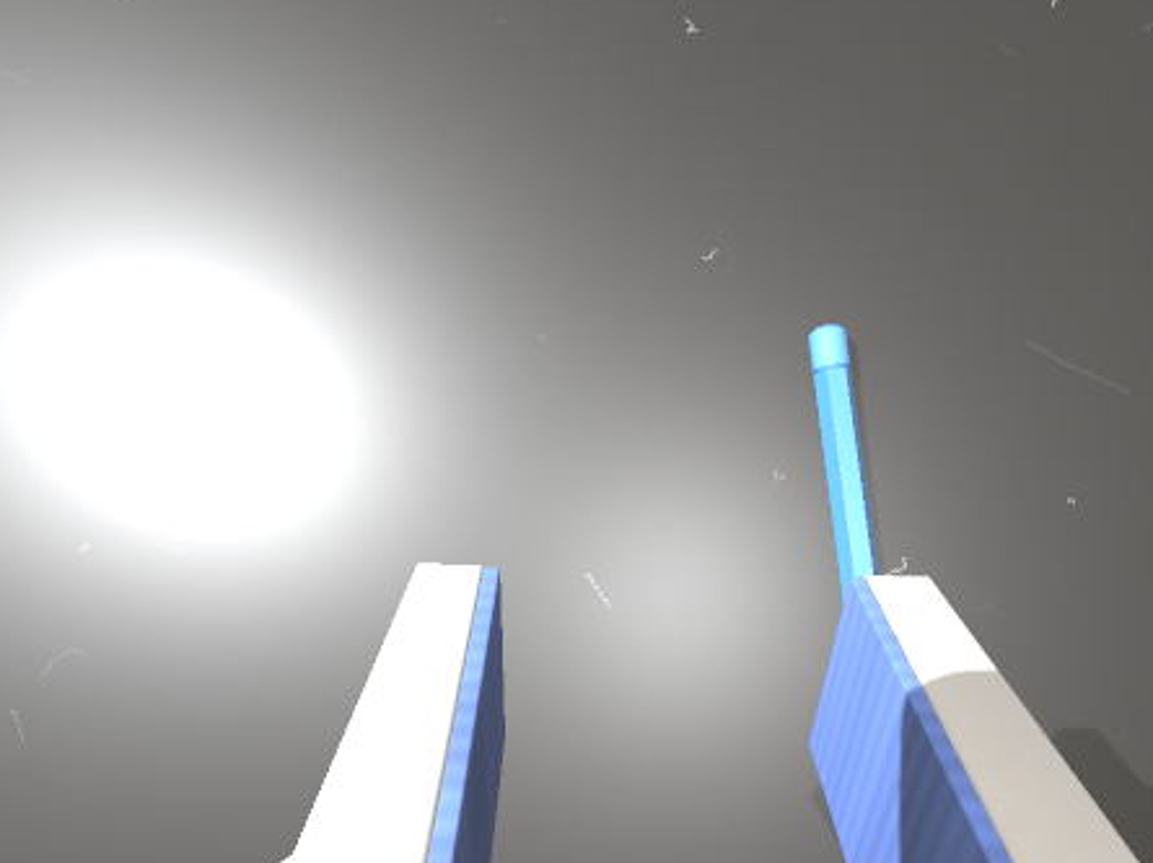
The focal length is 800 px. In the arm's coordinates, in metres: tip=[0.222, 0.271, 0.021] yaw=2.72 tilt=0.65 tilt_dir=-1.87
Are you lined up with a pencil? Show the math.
Pencil: at (843, 454)
Where the gripper would land if lowered straight down: (655, 629)
Error right in the image ≈ 0.040 m
Error up in the image ≈ 0.039 m
Image right, in the arm's axes = (cos(yaw), sin(yaw)) = (cos(2.72), sin(2.72)) = (-0.912, 0.409)
Image up, in the arm's axes = (-sin(yaw), cos(yaw)) = (-0.409, -0.912)
Move = error right × image right + error up × image up = 0.040 × (-0.912, 0.409) + 0.039 × (-0.409, -0.912) = (-0.052, -0.019) m
Goal = tip + move = (0.222, 0.271) + (-0.052, -0.019) = (0.170, 0.252) m
Length of the move = √((-0.052)² + (-0.019)²) = 0.055 m
Lined up (within 0.02 m)? 0.055 ≥ 0.02, so no
